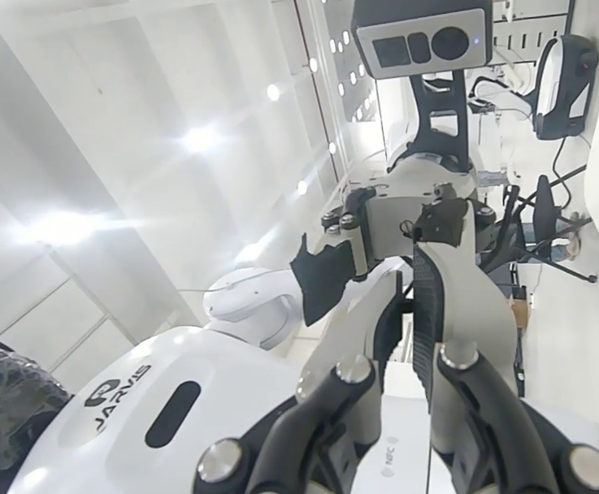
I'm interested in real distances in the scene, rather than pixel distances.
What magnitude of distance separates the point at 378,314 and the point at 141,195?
15.203 feet

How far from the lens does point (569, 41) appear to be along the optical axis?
82.42 inches

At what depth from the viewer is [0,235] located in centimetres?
369.4

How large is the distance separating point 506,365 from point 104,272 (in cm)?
457.0

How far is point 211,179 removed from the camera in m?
5.041

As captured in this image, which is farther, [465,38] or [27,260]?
[27,260]

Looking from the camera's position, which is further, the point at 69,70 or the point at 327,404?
the point at 69,70

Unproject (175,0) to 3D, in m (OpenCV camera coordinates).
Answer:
(-1.192, -2.642, 4.648)

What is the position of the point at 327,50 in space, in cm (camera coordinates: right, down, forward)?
(55.0, -320.5, 624.3)

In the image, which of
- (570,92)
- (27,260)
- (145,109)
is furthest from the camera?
(145,109)

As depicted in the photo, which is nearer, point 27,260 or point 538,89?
point 538,89

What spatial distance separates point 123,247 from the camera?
14.326 feet

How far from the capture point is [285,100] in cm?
595.3

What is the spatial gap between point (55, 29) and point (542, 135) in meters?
4.131

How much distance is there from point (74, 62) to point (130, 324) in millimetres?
2492

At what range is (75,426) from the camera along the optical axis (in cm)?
43.4

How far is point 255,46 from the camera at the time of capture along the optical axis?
5485 mm

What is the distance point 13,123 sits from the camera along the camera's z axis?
374.4 cm

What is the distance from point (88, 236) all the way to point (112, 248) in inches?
8.79

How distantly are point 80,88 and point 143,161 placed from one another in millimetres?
738

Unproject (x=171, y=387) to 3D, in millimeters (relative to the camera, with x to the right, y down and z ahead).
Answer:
(-126, 154, 436)

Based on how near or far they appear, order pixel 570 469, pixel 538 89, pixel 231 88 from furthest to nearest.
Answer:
pixel 231 88 → pixel 538 89 → pixel 570 469

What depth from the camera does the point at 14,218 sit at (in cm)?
375.9
